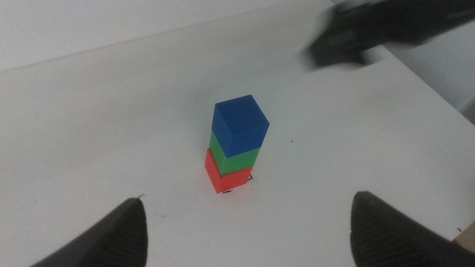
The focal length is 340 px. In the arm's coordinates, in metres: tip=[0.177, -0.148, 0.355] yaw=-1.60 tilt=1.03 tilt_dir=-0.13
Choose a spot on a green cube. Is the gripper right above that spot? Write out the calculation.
Green cube: pixel (232, 159)
Going straight down, the gripper lands: below the picture
Error right in the picture ≈ 0.028 m
Error up in the picture ≈ 0.178 m
Picture right, in the arm's axes = (cos(yaw), sin(yaw)) = (cos(-1.60), sin(-1.60)) = (-0.029, -1.000)
Picture up, in the arm's axes = (-sin(yaw), cos(yaw)) = (1.000, -0.029)
Move = error right * picture right + error up * picture up = 0.028 * (-0.029, -1.000) + 0.178 * (1.000, -0.029) = (0.177, -0.033) m
Target = tip + move = (0.177, -0.148) + (0.177, -0.033) = (0.354, -0.181) m
Length of the move = sqrt(0.177^2 + (-0.033)^2) = 0.180 m
Lined up (within 0.02 m)? 0.180 >= 0.02, so no
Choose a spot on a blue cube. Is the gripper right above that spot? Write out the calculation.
Blue cube: pixel (240, 127)
Going straight down, the gripper lands: below the picture
Error right in the picture ≈ 0.031 m
Error up in the picture ≈ 0.187 m
Picture right, in the arm's axes = (cos(yaw), sin(yaw)) = (cos(-1.60), sin(-1.60)) = (-0.029, -1.000)
Picture up, in the arm's axes = (-sin(yaw), cos(yaw)) = (1.000, -0.029)
Move = error right * picture right + error up * picture up = 0.031 * (-0.029, -1.000) + 0.187 * (1.000, -0.029) = (0.186, -0.036) m
Target = tip + move = (0.177, -0.148) + (0.186, -0.036) = (0.363, -0.184) m
Length of the move = sqrt(0.186^2 + (-0.036)^2) = 0.189 m
Lined up (within 0.02 m)? 0.189 >= 0.02, so no
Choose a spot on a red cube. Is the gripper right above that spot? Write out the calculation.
Red cube: pixel (226, 176)
Going straight down, the gripper lands: below the picture
Error right in the picture ≈ 0.026 m
Error up in the picture ≈ 0.177 m
Picture right, in the arm's axes = (cos(yaw), sin(yaw)) = (cos(-1.60), sin(-1.60)) = (-0.029, -1.000)
Picture up, in the arm's axes = (-sin(yaw), cos(yaw)) = (1.000, -0.029)
Move = error right * picture right + error up * picture up = 0.026 * (-0.029, -1.000) + 0.177 * (1.000, -0.029) = (0.176, -0.031) m
Target = tip + move = (0.177, -0.148) + (0.176, -0.031) = (0.353, -0.179) m
Length of the move = sqrt(0.176^2 + (-0.031)^2) = 0.179 m
Lined up (within 0.02 m)? 0.179 >= 0.02, so no
